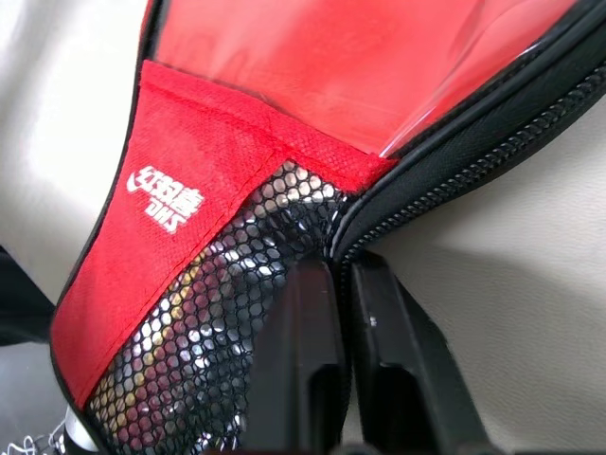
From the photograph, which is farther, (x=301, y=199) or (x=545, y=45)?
(x=301, y=199)

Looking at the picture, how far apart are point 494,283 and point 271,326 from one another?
2.39 inches

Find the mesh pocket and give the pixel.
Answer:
[219,313]

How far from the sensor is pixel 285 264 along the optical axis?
3.65 inches

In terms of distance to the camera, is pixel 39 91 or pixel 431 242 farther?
pixel 39 91

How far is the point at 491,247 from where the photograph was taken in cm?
9.5

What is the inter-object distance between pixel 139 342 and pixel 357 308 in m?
0.076

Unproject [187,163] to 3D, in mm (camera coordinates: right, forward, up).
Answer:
(-34, 115, 20)

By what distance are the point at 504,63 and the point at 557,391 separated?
0.245 ft

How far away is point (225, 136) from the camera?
0.353 ft

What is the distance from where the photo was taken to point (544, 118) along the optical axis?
0.220ft

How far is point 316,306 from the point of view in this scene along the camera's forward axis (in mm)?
67

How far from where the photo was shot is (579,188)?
3.44 inches

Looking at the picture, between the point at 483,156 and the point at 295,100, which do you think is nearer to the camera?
the point at 483,156

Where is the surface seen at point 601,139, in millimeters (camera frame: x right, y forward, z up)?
(71, 86, 20)

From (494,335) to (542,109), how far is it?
0.180 feet

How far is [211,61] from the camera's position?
13.5cm

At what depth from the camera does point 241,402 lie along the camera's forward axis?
9.5 centimetres
